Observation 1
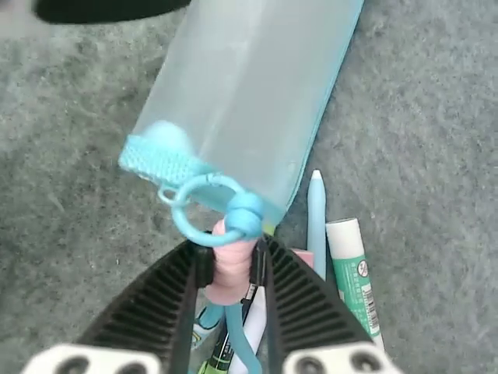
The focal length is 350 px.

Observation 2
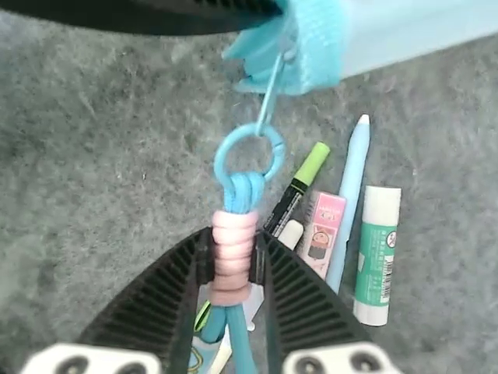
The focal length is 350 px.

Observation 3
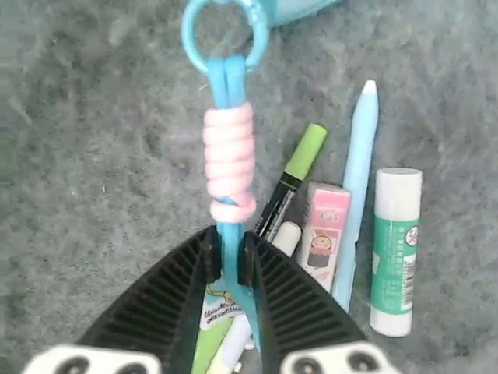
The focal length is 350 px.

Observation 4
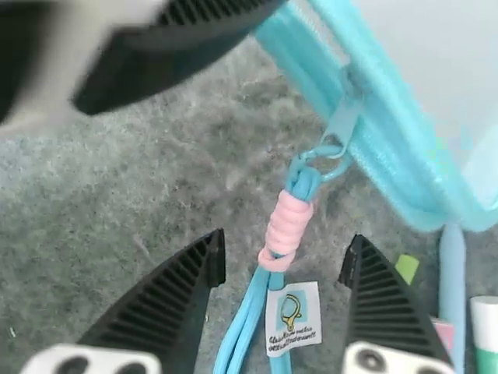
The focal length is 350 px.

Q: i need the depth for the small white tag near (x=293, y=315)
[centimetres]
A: 17.0 cm
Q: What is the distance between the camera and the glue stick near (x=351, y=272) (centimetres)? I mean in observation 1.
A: 20.7 cm
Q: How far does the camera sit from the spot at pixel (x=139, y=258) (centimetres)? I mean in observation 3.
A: 17.0 cm
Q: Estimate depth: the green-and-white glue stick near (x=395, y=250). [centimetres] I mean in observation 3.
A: 16.5 cm
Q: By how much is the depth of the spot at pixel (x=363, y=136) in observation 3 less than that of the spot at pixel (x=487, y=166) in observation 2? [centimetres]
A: 6.5 cm
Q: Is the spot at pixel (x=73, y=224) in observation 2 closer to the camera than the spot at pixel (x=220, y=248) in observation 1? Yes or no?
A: No
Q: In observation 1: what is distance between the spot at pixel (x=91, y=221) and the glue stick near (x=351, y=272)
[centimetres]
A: 15.3 cm
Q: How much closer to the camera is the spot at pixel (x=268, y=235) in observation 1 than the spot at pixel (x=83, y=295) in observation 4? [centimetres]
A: 3.5 cm
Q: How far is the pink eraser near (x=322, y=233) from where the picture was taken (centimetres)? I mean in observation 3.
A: 16.0 cm
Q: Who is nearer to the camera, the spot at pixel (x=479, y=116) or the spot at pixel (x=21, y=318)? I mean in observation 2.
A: The spot at pixel (x=21, y=318)
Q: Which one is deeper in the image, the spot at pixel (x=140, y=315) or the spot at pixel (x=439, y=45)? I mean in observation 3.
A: The spot at pixel (x=439, y=45)
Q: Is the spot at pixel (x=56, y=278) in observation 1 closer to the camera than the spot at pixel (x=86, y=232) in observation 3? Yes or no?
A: No
